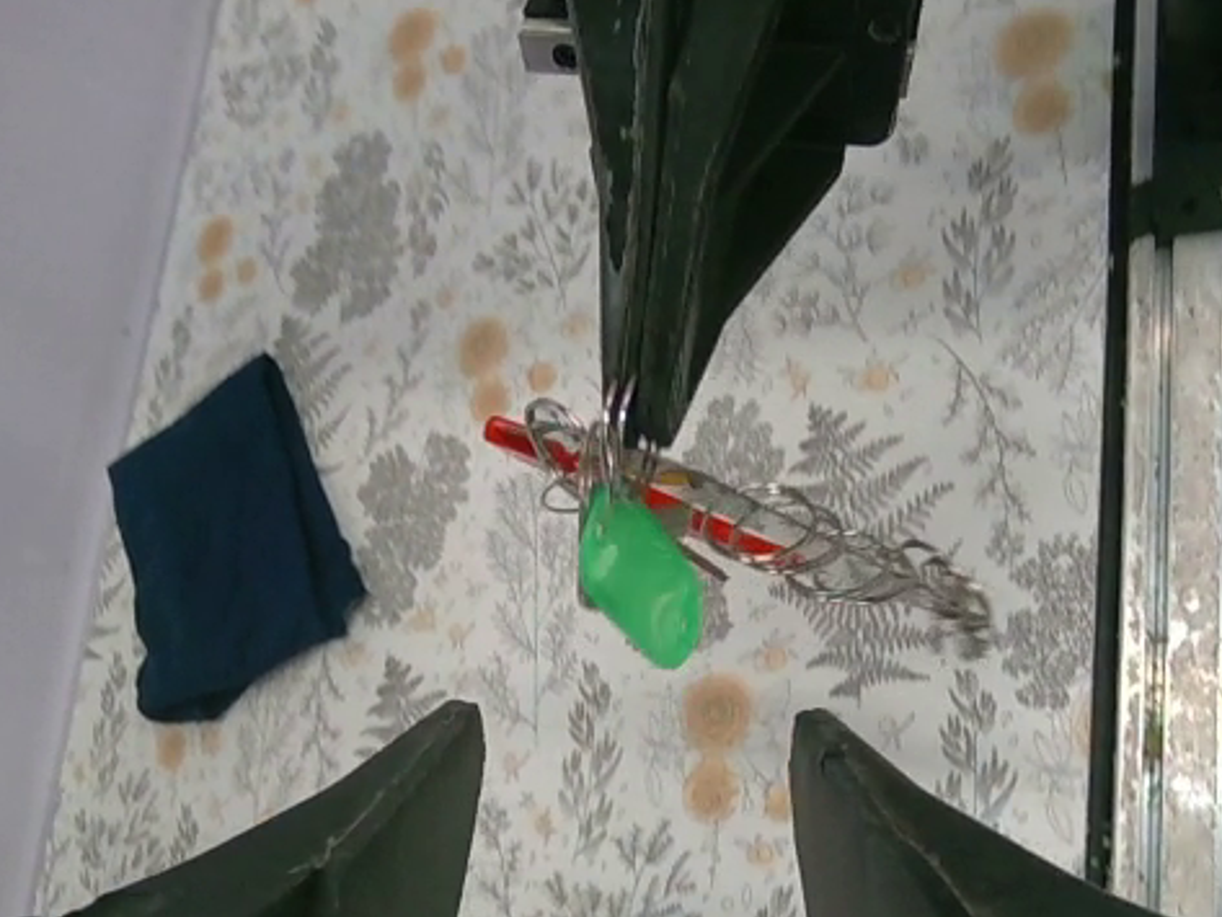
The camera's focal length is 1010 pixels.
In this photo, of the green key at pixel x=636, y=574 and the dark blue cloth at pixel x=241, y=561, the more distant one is the dark blue cloth.
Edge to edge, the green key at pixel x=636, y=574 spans 0.018 m.
